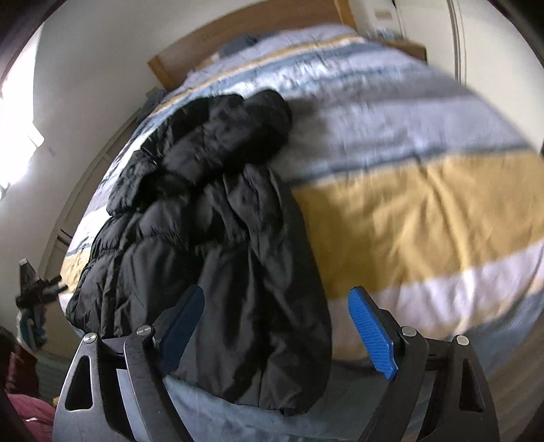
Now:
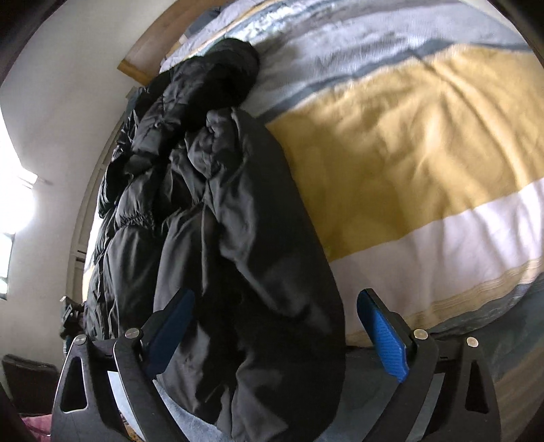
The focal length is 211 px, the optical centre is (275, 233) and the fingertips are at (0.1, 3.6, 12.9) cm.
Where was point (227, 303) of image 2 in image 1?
[262, 319]
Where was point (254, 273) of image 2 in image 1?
[287, 302]
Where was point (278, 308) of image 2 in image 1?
[297, 324]
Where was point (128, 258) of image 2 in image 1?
[162, 268]
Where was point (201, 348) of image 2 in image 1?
[245, 342]
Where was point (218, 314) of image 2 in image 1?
[258, 324]
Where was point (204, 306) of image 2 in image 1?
[250, 318]
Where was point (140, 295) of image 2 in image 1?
[170, 302]
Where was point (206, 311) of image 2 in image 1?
[252, 321]
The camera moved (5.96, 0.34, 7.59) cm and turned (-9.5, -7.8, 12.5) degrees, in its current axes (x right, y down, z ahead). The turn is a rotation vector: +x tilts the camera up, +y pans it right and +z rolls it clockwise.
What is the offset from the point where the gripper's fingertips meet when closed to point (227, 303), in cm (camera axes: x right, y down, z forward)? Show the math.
In image 1: (262, 319)
Lens distortion: small
Without the rotation = (262, 319) rotated by (9.5, 7.8, -12.5) degrees = (305, 279)
Parallax in x = 305 − 227 = 78 px
Pixels from centre = 305 − 275 = 30 px
Depth = (focal length × move right − pixels from centre × move ahead) / parallax = (211 × 5.96 − 30 × 7.59) / 78 = (1257.56 − 227.7) / 78 = 1029.86 / 78 = 13.2 cm
Right of the camera ≈ -3.2 cm
Down from the camera ≈ 4.7 cm
From the fingertips = (right, down, depth) − fingertips = (-3.2, 4.7, 13.2) − (0.1, 3.6, 12.9) = (-3.3, 1.1, 0.3) cm
Is that point where the fingertips would close? maybe
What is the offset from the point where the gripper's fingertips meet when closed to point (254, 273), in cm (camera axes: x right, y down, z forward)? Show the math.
In image 1: (287, 302)
Lens distortion: small
Without the rotation = (287, 302) rotated by (9.5, 7.8, -12.5) degrees = (326, 259)
Parallax in x = 326 − 254 = 72 px
Pixels from centre = 326 − 275 = 51 px
Depth = (focal length × move right − pixels from centre × move ahead) / parallax = (211 × 5.96 − 51 × 7.59) / 72 = (1257.56 − 387.09) / 72 = 870.47 / 72 = 12.1 cm
Right of the camera = (x − centre x) × depth / focal length = (254 − 275) × 12.1 / 211 = -1.2 cm
Down from the camera = (y − centre y) × depth / focal length = (273 − 233) × 12.1 / 211 = 2.3 cm
From the fingertips = (right, down, depth) − fingertips = (-1.2, 2.3, 12.1) − (0.1, 3.6, 12.9) = (-1.3, -1.3, -0.8) cm
Is that point where the fingertips would close? maybe
